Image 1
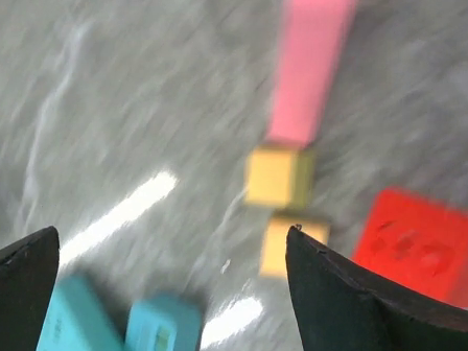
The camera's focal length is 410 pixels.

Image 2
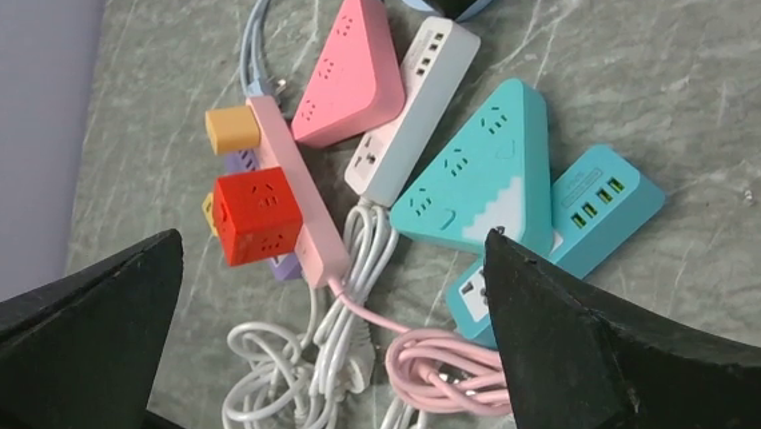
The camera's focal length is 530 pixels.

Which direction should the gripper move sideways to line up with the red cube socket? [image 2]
left
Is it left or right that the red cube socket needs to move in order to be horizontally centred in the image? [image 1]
left
